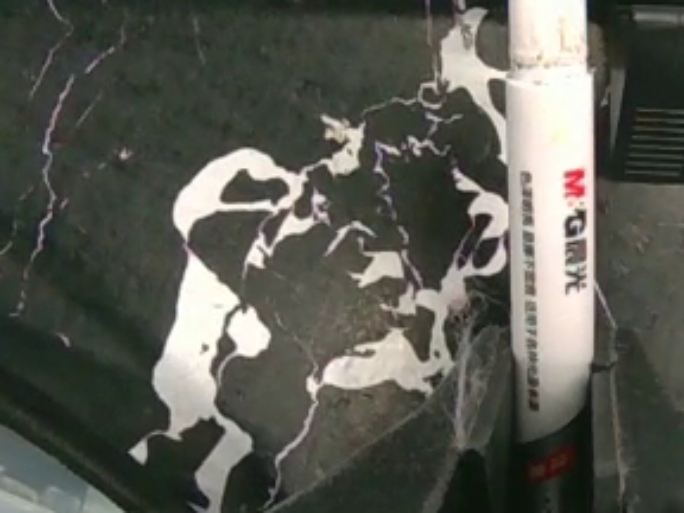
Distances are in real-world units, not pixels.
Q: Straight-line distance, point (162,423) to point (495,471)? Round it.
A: 11 centimetres
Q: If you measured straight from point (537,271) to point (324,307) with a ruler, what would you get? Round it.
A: 7 centimetres
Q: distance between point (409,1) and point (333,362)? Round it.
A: 6 centimetres
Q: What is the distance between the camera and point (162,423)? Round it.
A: 19 centimetres
